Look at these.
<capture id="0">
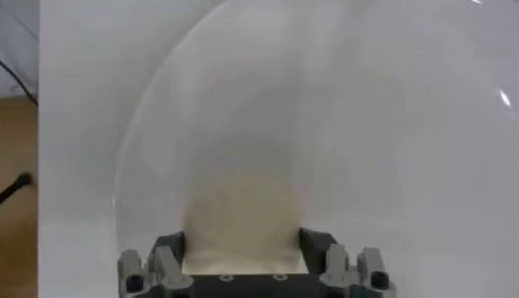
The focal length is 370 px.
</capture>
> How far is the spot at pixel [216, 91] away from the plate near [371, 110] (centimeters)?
10.2 centimetres
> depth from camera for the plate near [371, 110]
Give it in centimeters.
24.8 centimetres
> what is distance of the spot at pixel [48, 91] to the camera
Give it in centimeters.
23.0 centimetres
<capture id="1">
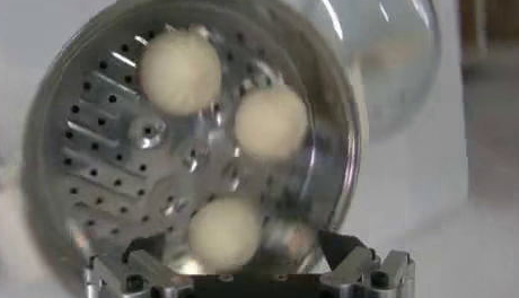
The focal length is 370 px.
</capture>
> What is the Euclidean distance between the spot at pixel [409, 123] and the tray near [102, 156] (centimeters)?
54.2 centimetres
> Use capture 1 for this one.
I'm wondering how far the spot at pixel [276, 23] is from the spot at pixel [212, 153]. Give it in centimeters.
14.1 centimetres
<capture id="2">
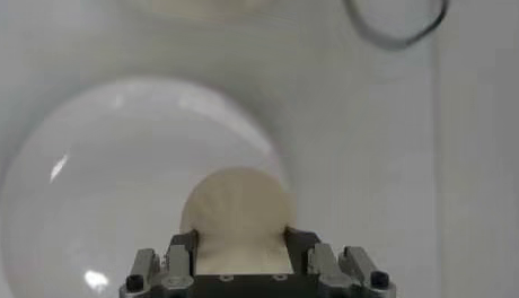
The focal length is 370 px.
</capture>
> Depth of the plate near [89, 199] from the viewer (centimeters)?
38.9 centimetres
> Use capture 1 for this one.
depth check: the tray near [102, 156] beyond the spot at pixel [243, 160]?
Nope
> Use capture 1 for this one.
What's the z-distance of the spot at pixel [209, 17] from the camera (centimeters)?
35.2 centimetres
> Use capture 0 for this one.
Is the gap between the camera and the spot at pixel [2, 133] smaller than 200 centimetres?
Yep
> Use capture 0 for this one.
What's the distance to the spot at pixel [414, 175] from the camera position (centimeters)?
25.6 centimetres
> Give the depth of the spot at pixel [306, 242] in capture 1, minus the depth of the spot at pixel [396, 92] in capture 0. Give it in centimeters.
15.0 centimetres
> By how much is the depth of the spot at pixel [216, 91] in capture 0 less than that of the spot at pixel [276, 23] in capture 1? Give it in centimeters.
10.7 centimetres
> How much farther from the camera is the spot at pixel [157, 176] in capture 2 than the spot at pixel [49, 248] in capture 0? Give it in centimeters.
17.6 centimetres
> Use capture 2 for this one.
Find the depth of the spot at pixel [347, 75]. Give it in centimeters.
49.5 centimetres
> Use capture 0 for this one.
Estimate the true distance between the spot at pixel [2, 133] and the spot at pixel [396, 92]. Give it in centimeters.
99.1 centimetres
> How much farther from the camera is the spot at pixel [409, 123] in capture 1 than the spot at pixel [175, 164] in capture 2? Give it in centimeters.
26.7 centimetres
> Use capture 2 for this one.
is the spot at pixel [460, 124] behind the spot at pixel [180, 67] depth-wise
Yep
